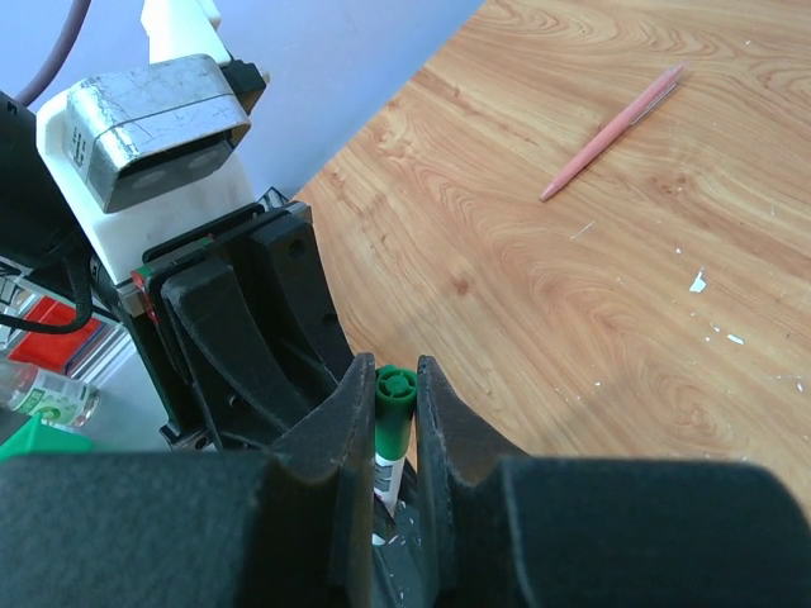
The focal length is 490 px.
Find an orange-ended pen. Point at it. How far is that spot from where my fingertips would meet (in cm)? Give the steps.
Where the fingertips would meet: pixel (380, 366), depth ≈ 14.9 cm
Orange-ended pen: pixel (657, 91), depth ≈ 37.7 cm
Forward = object depth − fingertip depth = 37.7 − 14.9 = 22.8 cm
Right of the fingertips ≈ 20.4 cm
Down from the fingertips ≈ -18.1 cm
Distance = √(forward² + right² + down²) = √(22.8² + 20.4² + (-18.1)²) = 35.5 cm
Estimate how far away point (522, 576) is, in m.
0.037
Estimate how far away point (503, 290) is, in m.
0.387
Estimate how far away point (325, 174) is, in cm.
65.8
